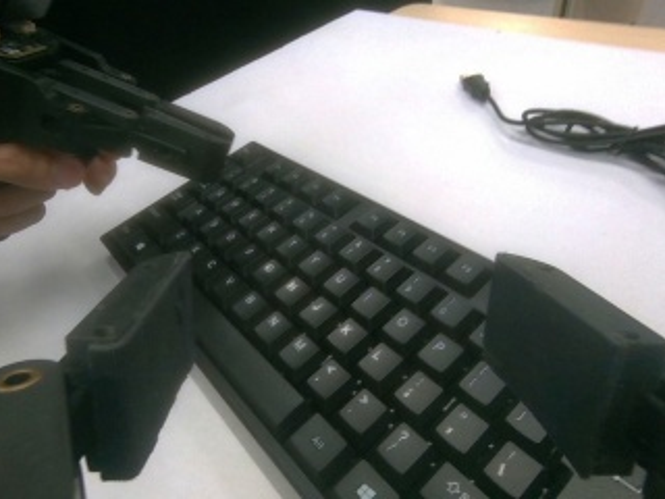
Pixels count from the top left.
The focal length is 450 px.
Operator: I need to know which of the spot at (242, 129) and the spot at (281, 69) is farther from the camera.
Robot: the spot at (281, 69)
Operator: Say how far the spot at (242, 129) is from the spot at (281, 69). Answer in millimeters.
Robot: Looks like 117mm.
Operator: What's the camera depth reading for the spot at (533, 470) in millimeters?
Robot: The depth is 145mm.
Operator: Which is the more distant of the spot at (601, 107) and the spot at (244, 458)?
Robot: The farther one is the spot at (601, 107).
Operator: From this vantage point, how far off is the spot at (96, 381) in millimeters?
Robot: It's about 63mm away.
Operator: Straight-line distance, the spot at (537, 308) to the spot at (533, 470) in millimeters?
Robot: About 89mm.
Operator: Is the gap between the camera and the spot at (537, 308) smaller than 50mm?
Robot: nope
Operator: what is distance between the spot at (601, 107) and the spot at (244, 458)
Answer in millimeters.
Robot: 319mm
